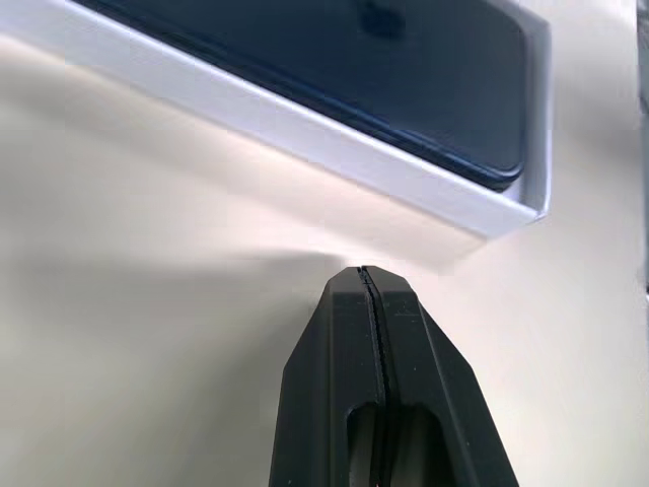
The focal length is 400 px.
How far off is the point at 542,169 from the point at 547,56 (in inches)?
2.76

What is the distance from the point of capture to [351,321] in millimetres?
70

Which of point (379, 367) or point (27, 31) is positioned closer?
point (379, 367)

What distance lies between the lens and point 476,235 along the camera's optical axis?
0.444 ft

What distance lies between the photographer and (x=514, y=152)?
0.457ft

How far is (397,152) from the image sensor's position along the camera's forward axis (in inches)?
4.62

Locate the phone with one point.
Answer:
(405, 81)

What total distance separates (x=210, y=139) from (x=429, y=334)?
82mm

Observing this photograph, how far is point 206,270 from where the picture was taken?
10.2 cm

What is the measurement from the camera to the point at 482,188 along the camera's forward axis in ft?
0.406

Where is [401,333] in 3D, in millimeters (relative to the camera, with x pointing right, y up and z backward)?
(13, -15, -67)

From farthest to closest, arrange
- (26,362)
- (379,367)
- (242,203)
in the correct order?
1. (242,203)
2. (26,362)
3. (379,367)

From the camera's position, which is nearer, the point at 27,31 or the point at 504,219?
the point at 27,31

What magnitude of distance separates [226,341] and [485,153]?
0.333 ft

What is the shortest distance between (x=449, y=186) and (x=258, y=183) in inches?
2.29

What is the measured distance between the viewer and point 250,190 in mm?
114

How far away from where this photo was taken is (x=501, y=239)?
0.451 ft

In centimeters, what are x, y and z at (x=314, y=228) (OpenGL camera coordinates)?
(-0.3, 0.5, -11.7)
